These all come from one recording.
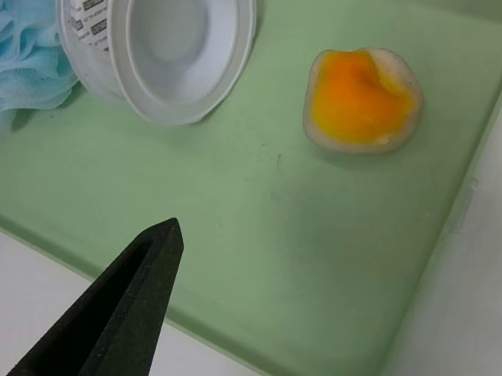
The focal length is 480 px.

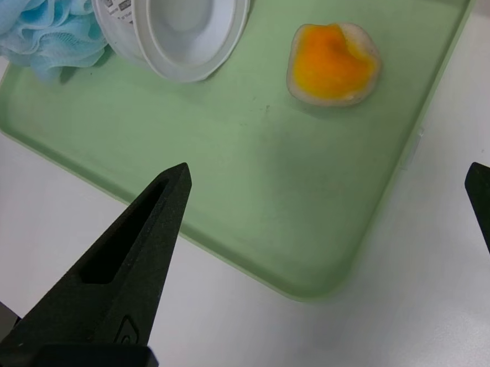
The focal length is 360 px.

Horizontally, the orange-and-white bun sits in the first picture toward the right.
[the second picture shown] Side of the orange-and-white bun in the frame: right.
